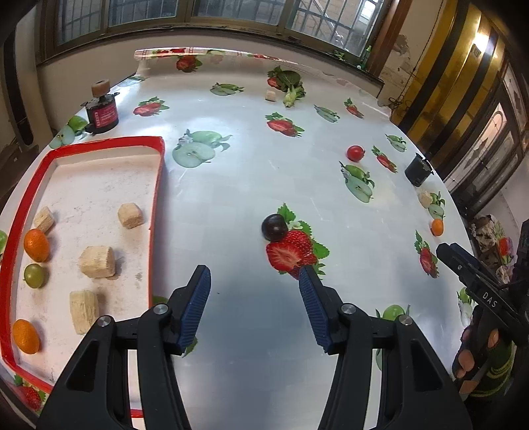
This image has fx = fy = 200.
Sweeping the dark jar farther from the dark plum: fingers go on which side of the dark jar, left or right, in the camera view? Right.
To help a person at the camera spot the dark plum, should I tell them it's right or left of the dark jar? Right.
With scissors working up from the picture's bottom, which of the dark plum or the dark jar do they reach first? The dark plum.
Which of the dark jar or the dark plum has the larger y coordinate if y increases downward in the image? The dark plum.
